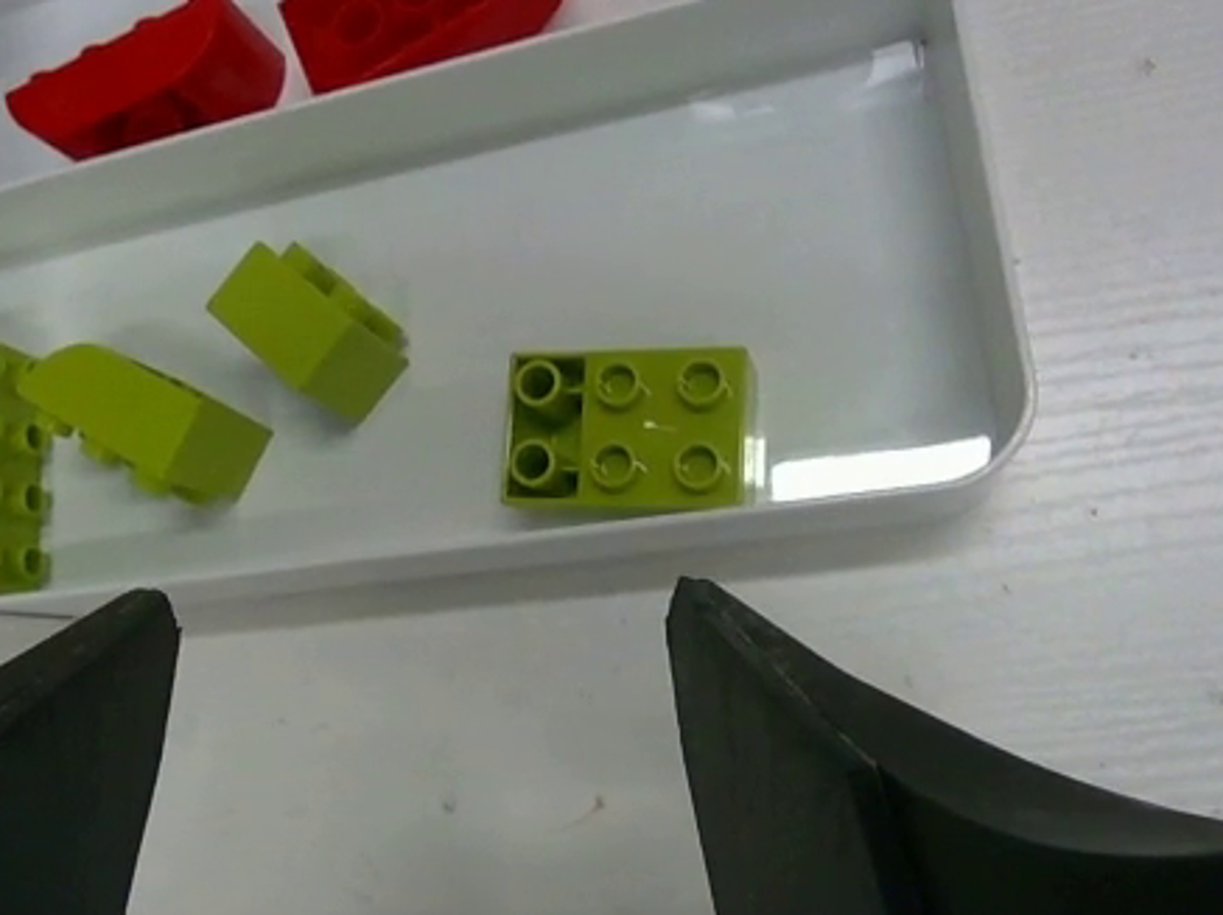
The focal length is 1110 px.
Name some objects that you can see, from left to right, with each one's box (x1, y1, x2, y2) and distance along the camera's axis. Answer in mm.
1. green toy block: [17, 344, 271, 504], 235 mm
2. green toy block: [207, 243, 406, 423], 227 mm
3. green toy block: [504, 347, 756, 512], 214 mm

